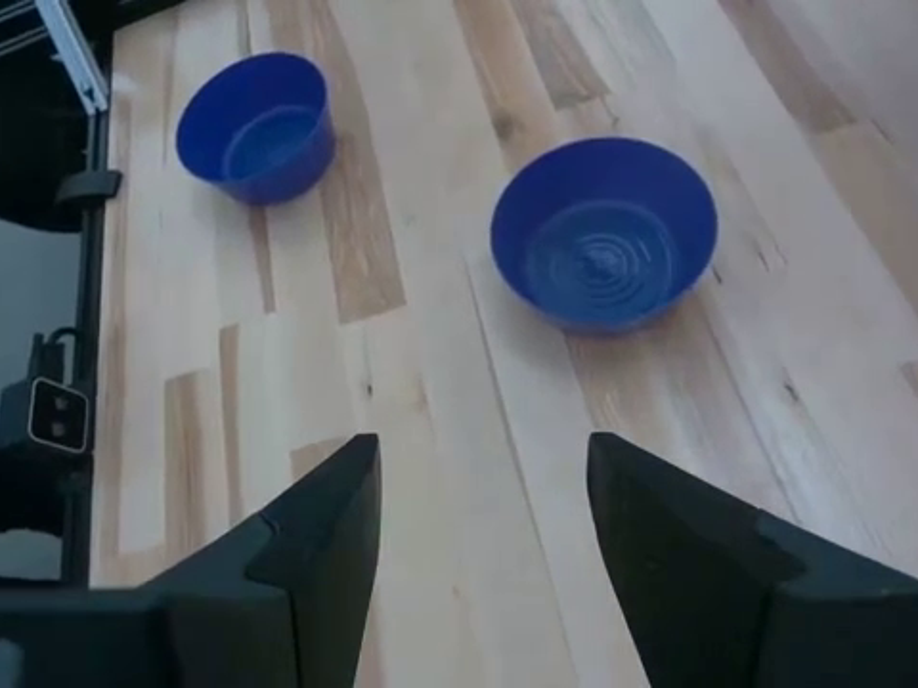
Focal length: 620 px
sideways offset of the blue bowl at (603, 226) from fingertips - Right by 0.097 meters
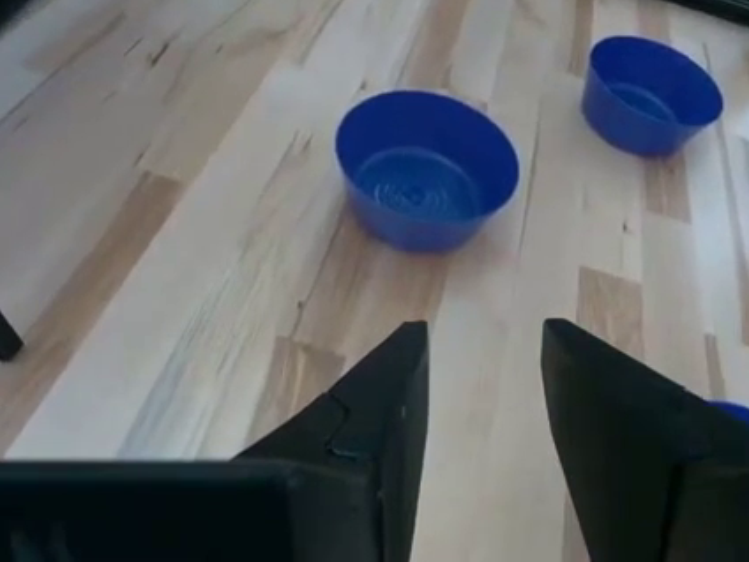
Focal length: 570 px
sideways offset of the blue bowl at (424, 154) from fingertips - Left by 0.022 meters
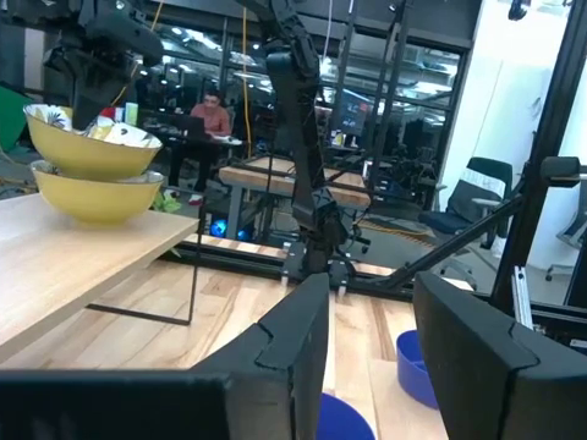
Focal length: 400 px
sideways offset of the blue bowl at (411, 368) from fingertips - Right by 0.076 meters
